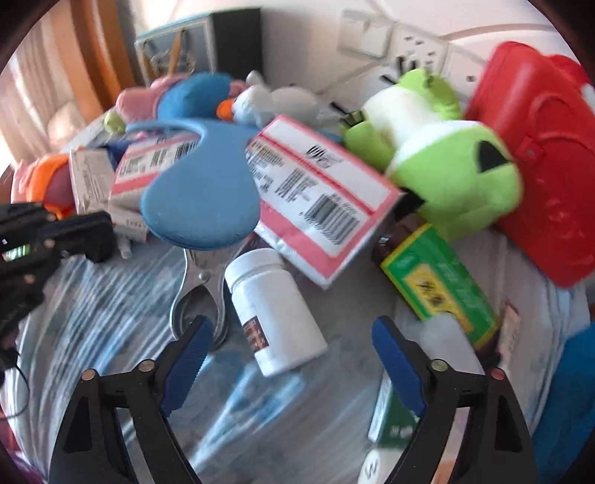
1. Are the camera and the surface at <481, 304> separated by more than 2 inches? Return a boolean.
True
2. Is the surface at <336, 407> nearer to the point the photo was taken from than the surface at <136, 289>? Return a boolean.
True
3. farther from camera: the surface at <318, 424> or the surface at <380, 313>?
The surface at <380, 313>.
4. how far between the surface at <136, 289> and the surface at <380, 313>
Roughly 8.4 inches.
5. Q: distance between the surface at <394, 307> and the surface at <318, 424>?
Roughly 4.3 inches.
